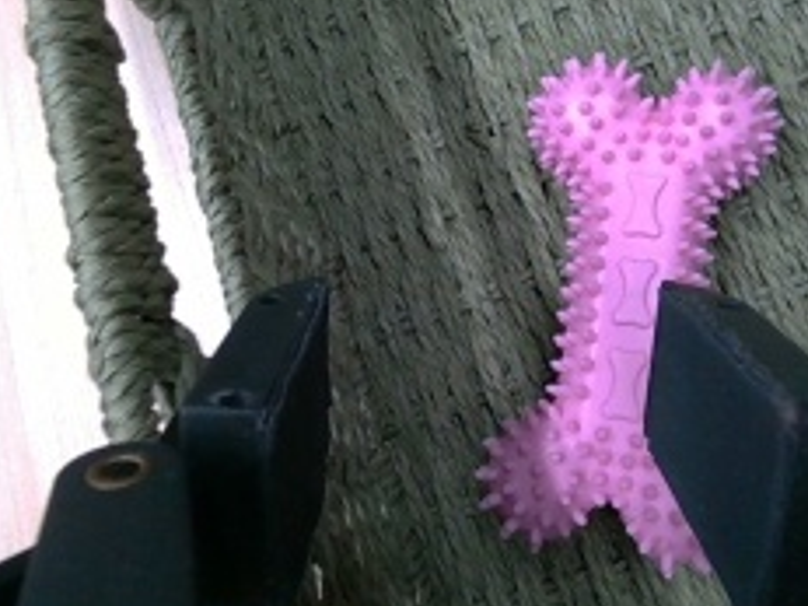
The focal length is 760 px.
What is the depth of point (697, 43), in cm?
20.6
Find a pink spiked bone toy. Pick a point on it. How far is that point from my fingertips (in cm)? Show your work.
Where the fingertips would meet: at (475, 324), depth ≈ 11.2 cm
Pink spiked bone toy: at (648, 159), depth ≈ 17.5 cm
Ahead = object depth - fingertip depth = 17.5 - 11.2 = 6.3 cm
Right of the fingertips ≈ 4.5 cm
Down from the fingertips ≈ -3.4 cm
Straight-line distance = √(ahead² + right² + down²) = √(6.3² + 4.5² + (-3.4)²) = 8.5 cm
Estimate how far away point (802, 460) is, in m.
0.07
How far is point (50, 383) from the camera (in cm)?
24.1
